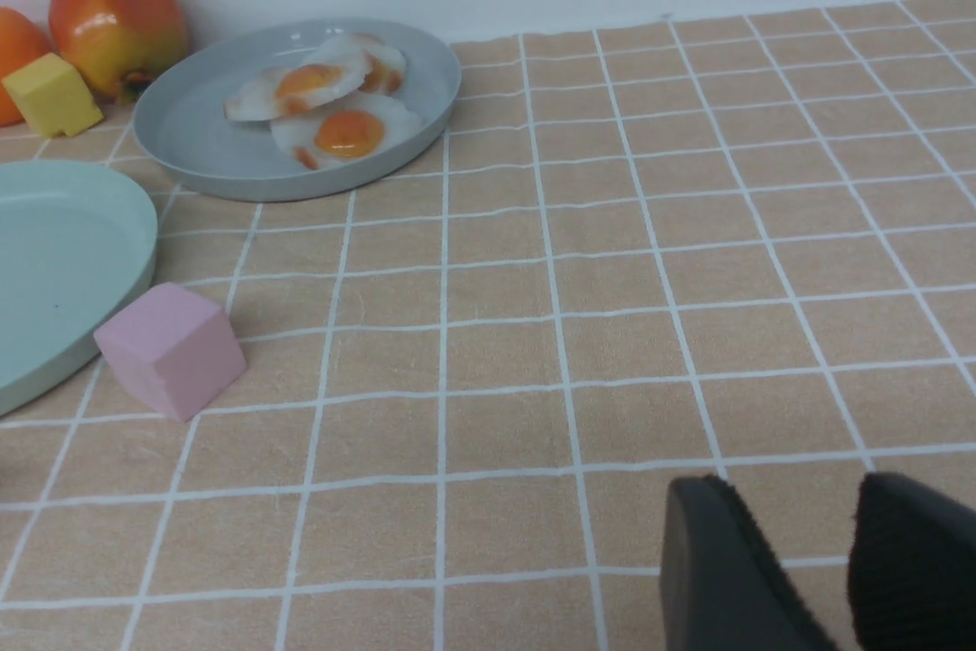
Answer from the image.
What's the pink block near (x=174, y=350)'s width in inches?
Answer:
2.0 inches
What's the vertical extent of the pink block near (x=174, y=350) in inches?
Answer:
1.4 inches
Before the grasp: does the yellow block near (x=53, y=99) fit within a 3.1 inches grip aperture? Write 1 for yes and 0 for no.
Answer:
1
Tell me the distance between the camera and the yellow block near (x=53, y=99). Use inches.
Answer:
18.8 inches
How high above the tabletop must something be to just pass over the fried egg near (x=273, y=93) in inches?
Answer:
1.3 inches
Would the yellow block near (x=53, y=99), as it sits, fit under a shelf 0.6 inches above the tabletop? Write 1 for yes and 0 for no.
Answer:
0
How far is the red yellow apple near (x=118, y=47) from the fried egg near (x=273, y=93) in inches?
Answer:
3.8 inches
